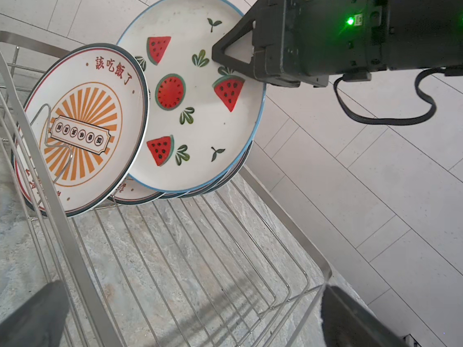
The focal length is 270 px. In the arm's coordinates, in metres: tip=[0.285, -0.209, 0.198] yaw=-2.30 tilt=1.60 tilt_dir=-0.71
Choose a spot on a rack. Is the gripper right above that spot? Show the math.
Rack: pixel (197, 278)
Spot straight below the gripper: below the image
Gap right in the image ≈ 0.126 m
Gap up in the image ≈ 0.195 m
Image right, in the arm's axes = (cos(yaw), sin(yaw)) = (cos(-2.30), sin(-2.30)) = (-0.666, -0.746)
Image up, in the arm's axes = (-sin(yaw), cos(yaw)) = (0.746, -0.666)
Move = gap right × image right + gap up × image up = 0.126 × (-0.666, -0.746) + 0.195 × (0.746, -0.666) = (0.062, -0.224) m
Target = tip + move = (0.285, -0.209) + (0.062, -0.224) = (0.347, -0.433) m
Length of the move = √(0.062² + (-0.224)²) = 0.232 m
Lined up (within 0.02 m)? 0.232 ≥ 0.02, so no
